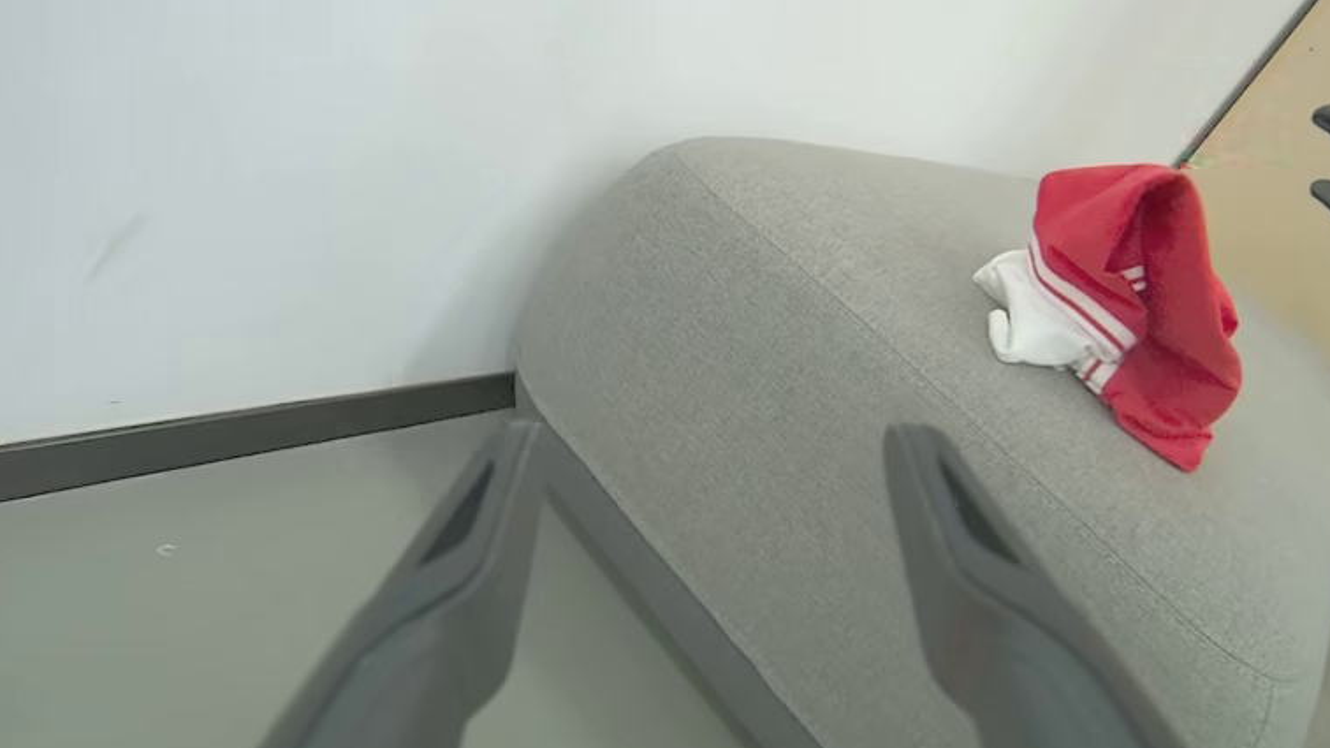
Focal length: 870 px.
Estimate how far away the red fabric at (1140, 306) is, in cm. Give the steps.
Real size: about 17.5 cm
Endpoints: (1097, 168), (1192, 469)
Size in the image = sqrt((1192 - 1097)^2 + (469 - 168)^2) = 316 px
Distance = focal length * real size / size in the image = 870 * 17.5 / 316 = 48.2 cm
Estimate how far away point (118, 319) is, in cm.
48.1
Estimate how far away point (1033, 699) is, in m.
0.069
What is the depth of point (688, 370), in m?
0.552
